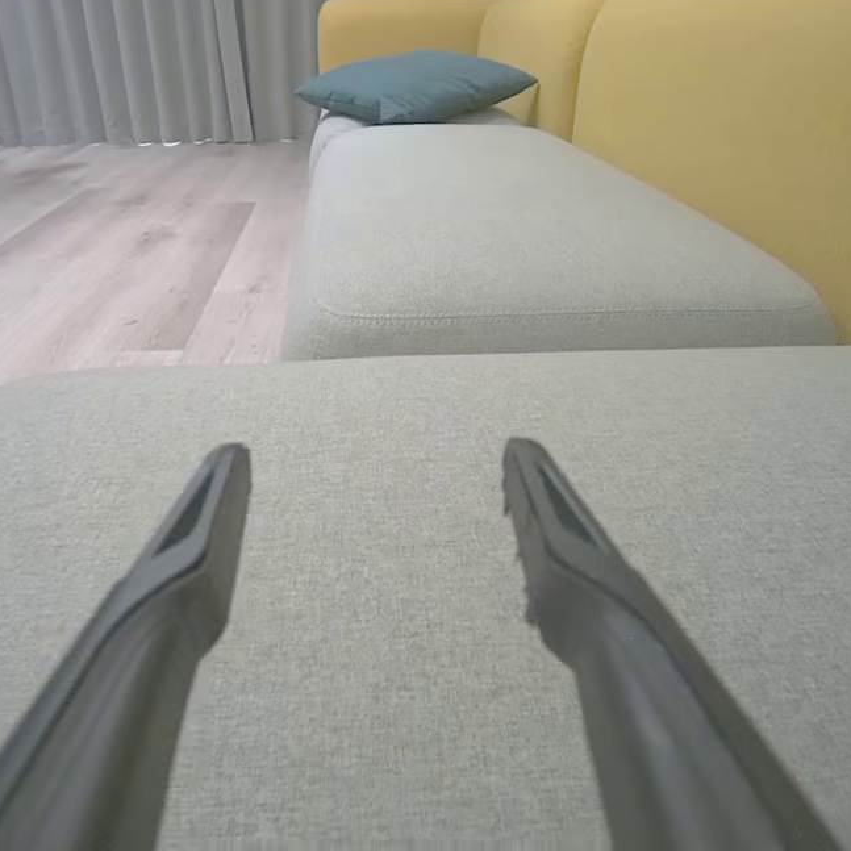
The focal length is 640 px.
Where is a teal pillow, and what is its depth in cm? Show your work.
Position in the image: (421, 86)
Opposite edges: (302, 98), (532, 77)
Span in pixels = √((532 − 302)² + (98 − 77)²) = 231 px
Actual span ≈ 61.9 cm
Distance from the camera = focal length × actual span / span in pixels = 640 × 61.9 / 231 = 171.5 cm
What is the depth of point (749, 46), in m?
0.839
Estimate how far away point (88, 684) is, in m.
0.062
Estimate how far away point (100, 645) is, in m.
0.067
